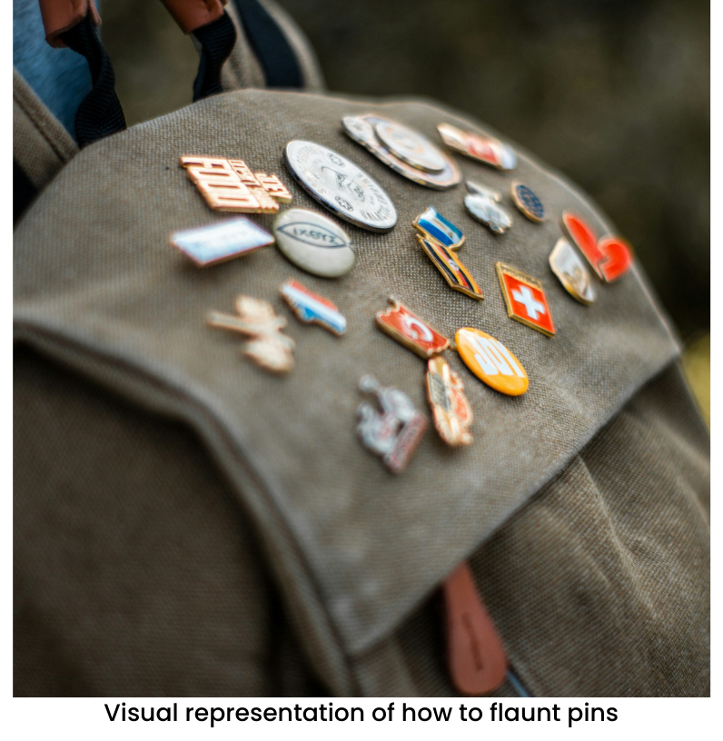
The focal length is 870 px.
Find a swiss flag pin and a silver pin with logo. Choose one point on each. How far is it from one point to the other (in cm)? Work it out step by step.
Swiss flag pin: at (525, 299), depth ≈ 28.2 cm
Silver pin with logo: at (313, 242), depth ≈ 24.0 cm
Offset across the image ≈ 6.8 cm
Depth offset = 28.2 - 24.0 = 4.2 cm
Distance = sqrt(offset across the image^2 + depth offset^2) = sqrt(6.8^2 + 4.2^2) = 8.0 cm
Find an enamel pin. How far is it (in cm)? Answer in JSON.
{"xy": [403, 150], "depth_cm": 30.1}
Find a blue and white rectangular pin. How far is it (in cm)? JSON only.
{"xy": [221, 241], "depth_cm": 21.9}
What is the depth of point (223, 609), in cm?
20.0
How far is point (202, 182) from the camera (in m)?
0.237
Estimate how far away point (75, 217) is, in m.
0.223
